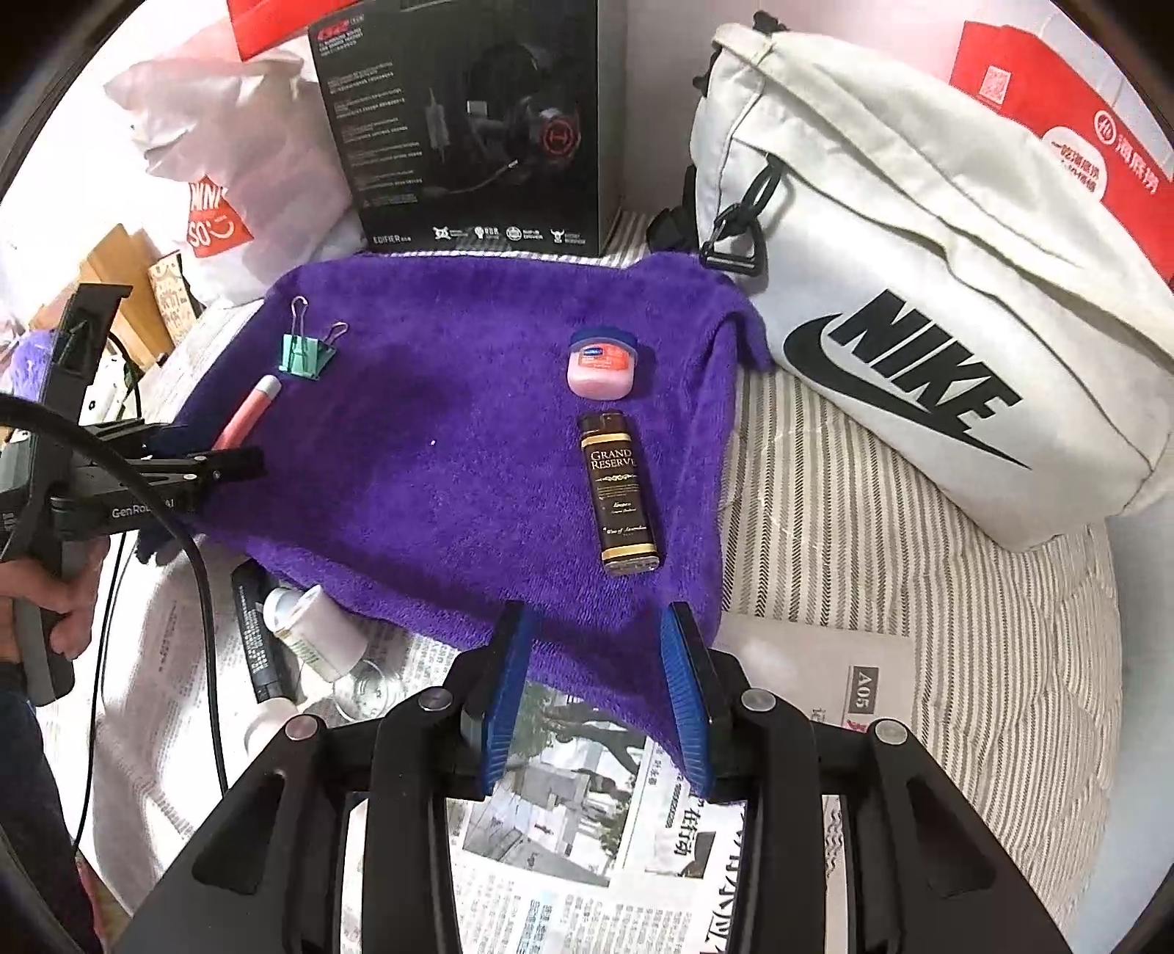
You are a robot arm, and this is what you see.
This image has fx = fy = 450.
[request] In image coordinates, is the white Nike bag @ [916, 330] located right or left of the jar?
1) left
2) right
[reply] 2) right
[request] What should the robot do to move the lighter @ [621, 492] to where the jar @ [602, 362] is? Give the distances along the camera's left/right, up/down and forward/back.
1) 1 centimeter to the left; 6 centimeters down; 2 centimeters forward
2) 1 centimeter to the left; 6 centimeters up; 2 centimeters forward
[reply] 2) 1 centimeter to the left; 6 centimeters up; 2 centimeters forward
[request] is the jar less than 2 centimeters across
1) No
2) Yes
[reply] 1) No
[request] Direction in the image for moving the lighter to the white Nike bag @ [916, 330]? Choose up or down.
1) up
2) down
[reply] 1) up
